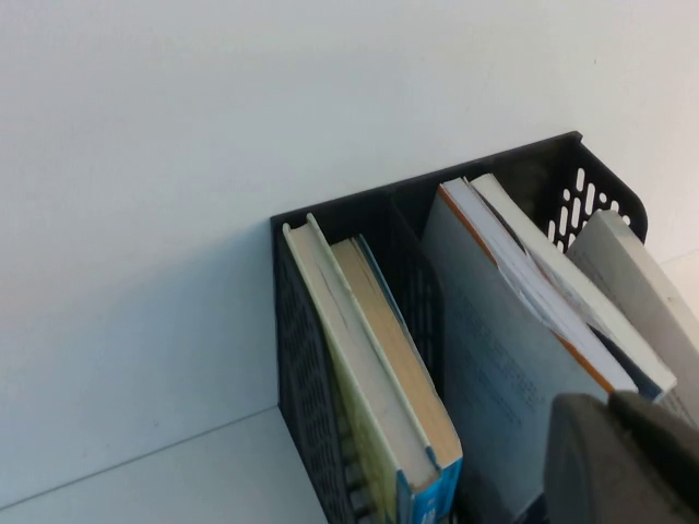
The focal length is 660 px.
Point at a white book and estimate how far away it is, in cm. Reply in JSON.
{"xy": [653, 379], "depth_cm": 37.0}
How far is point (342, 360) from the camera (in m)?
0.358
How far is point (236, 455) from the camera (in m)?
0.638
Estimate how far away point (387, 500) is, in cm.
38.0
